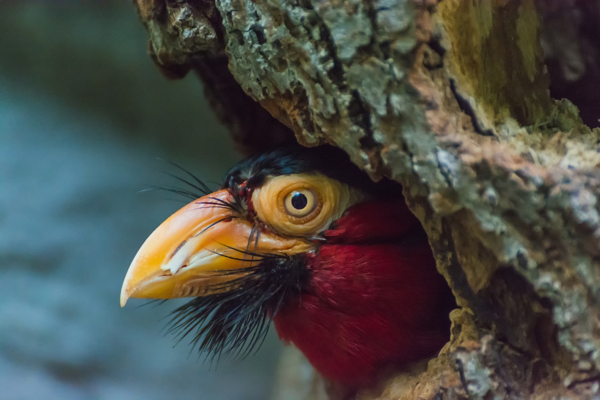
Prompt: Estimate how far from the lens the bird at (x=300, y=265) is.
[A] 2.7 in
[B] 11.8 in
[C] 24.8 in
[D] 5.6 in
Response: D

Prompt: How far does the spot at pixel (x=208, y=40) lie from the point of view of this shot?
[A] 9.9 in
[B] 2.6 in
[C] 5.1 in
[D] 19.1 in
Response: C

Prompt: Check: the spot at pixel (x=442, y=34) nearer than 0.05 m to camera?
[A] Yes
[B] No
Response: B

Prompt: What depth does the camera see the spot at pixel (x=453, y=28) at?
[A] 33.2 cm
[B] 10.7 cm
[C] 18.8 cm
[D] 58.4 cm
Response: B

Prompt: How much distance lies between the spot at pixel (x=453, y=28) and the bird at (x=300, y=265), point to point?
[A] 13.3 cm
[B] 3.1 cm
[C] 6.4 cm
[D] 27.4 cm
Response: C

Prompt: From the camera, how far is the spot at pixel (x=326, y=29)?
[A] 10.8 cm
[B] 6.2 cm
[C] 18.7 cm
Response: A

